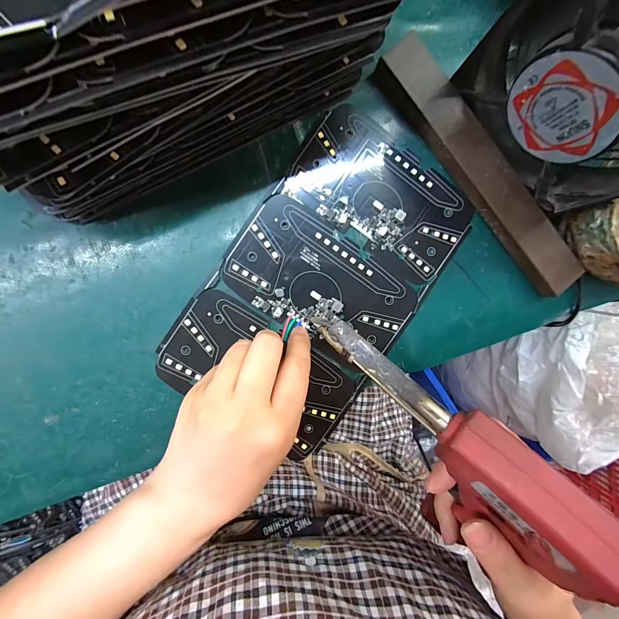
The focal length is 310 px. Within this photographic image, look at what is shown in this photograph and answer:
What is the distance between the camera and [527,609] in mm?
163

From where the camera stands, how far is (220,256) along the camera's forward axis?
0.22 metres

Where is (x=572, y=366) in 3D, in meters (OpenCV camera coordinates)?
(0.434, 0.094, 0.511)

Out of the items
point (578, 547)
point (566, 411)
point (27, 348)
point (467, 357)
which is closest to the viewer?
point (578, 547)

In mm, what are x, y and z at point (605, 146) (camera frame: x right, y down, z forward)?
(157, -87, 164)

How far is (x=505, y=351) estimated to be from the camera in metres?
0.63

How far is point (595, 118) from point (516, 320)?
0.14 meters

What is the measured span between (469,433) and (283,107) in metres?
0.22

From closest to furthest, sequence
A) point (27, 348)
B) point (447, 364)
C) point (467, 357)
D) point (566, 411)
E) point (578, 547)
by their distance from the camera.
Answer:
1. point (578, 547)
2. point (27, 348)
3. point (566, 411)
4. point (467, 357)
5. point (447, 364)

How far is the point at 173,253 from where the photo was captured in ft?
0.70

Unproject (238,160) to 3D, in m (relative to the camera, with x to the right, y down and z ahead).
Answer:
(-0.049, -0.103, 0.212)

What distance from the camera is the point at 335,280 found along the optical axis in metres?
0.22

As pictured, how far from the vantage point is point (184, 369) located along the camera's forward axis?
0.22 meters

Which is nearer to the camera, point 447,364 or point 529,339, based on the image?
point 529,339

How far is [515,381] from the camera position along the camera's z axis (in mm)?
602

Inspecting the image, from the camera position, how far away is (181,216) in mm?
212

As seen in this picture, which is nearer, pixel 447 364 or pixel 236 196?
pixel 236 196

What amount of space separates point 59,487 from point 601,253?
0.41 metres

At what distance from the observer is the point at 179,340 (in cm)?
21.6

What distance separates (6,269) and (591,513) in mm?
347

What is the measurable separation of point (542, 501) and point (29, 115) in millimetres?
259

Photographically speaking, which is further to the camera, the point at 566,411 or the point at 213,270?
the point at 566,411

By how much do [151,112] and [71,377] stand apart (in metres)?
0.18
